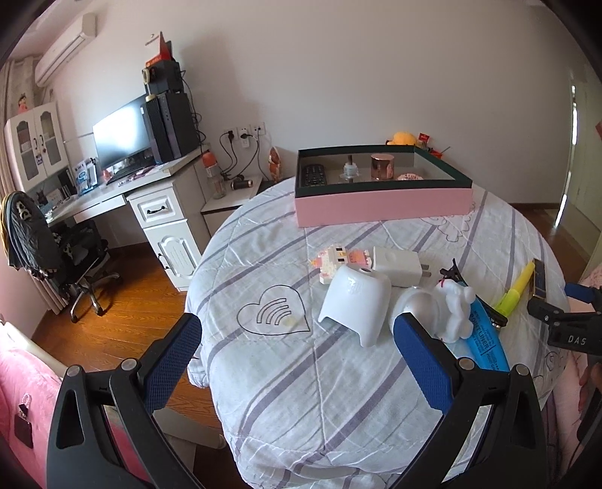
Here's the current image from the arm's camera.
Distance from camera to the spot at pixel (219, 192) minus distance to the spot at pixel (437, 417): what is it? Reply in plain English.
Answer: Seen from the camera, the spot at pixel (219, 192) lies further off than the spot at pixel (437, 417) by about 111.3 centimetres.
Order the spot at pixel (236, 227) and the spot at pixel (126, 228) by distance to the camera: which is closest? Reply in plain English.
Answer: Between the spot at pixel (236, 227) and the spot at pixel (126, 228), the lens is nearest to the spot at pixel (236, 227).
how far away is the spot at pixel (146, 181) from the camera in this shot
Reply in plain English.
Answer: The picture puts the spot at pixel (146, 181) at a depth of 88.3 centimetres.
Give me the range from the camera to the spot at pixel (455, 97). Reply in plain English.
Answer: From the lens, the spot at pixel (455, 97) is about 105.8 centimetres away.
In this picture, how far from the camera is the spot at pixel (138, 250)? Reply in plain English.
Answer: The spot at pixel (138, 250) is at a depth of 179.1 centimetres.
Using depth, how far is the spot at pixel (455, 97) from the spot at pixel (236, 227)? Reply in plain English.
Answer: A straight line from the spot at pixel (455, 97) to the spot at pixel (236, 227) would be 171.1 centimetres long.
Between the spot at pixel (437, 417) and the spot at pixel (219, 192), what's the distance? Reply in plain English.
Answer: As the crow flies, the spot at pixel (437, 417) to the spot at pixel (219, 192) is 130.0 centimetres.
